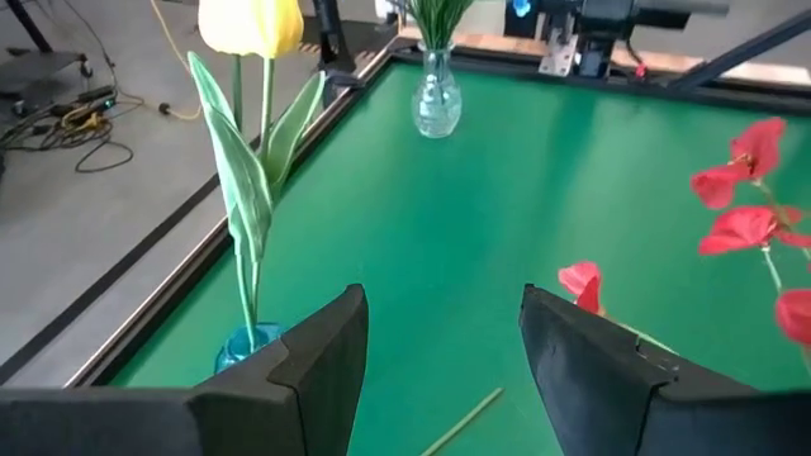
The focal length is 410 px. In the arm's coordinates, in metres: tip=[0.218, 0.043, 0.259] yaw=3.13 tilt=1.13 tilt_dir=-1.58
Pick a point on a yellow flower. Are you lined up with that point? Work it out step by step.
Yellow flower: pixel (246, 25)
Spot straight below the gripper: below the image
Error right in the image ≈ -0.086 m
Error up in the image ≈ 0.141 m
Image right, in the arm's axes = (cos(yaw), sin(yaw)) = (cos(3.13), sin(3.13)) = (-1.000, 0.012)
Image up, in the arm's axes = (-sin(yaw), cos(yaw)) = (-0.012, -1.000)
Move = error right * image right + error up * image up = -0.086 * (-1.000, 0.012) + 0.141 * (-0.012, -1.000) = (0.084, -0.142) m
Target = tip + move = (0.218, 0.043) + (0.084, -0.142) = (0.302, -0.099) m
Distance to move = sqrt(0.084^2 + (-0.142)^2) = 0.165 m
Lined up (within 0.02 m)? 0.165 >= 0.02, so no
